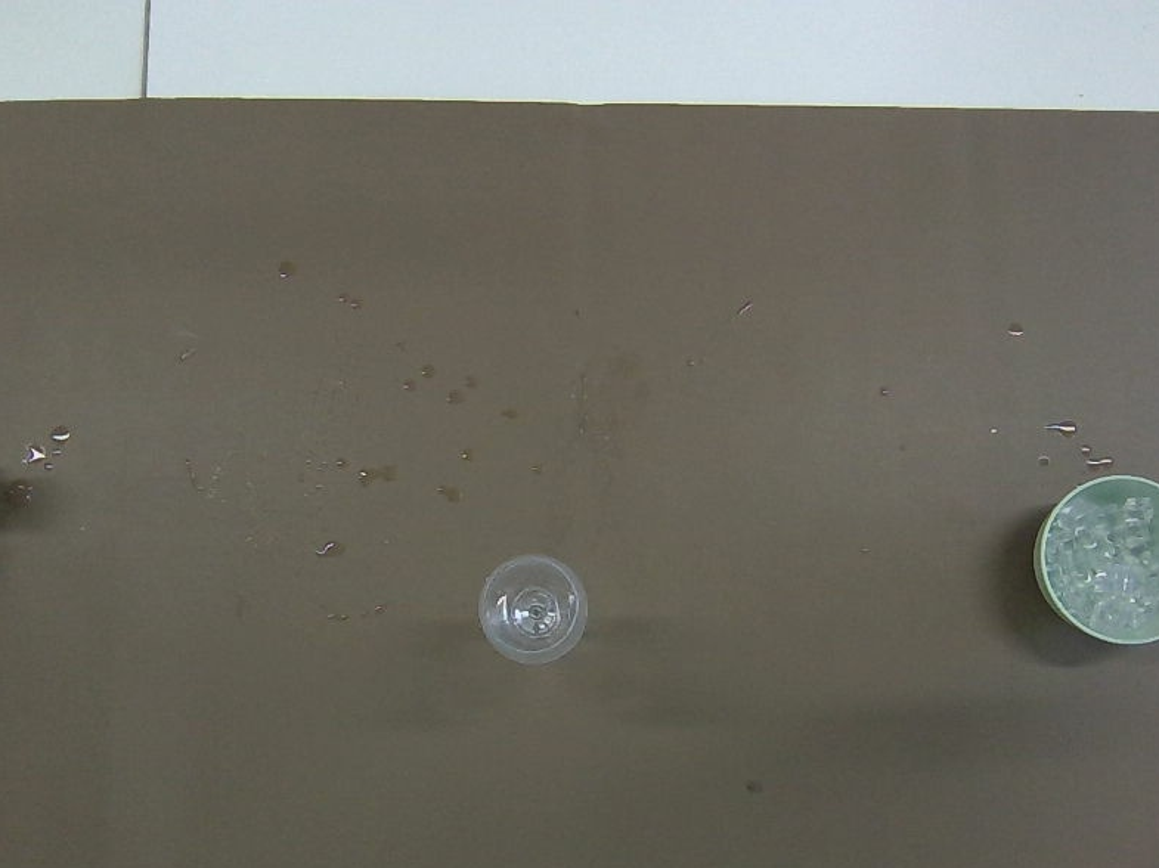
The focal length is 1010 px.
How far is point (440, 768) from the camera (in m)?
0.840
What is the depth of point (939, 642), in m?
0.847
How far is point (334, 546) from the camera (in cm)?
85.4
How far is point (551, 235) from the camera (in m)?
0.886
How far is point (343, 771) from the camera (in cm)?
83.8
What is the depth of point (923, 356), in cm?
87.6
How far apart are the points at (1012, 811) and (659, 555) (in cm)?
35.7
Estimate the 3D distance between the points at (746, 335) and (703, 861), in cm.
44.4
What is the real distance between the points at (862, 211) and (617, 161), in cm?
22.0
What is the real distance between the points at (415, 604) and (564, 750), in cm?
17.4
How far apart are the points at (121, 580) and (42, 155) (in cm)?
38.5
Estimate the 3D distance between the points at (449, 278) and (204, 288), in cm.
21.4
